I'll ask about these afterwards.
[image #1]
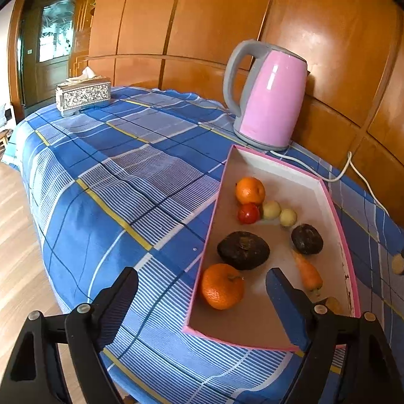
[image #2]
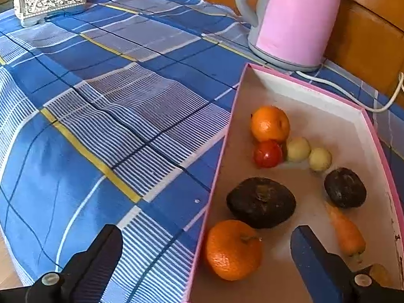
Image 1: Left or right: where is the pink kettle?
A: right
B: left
A

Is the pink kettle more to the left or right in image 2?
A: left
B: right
B

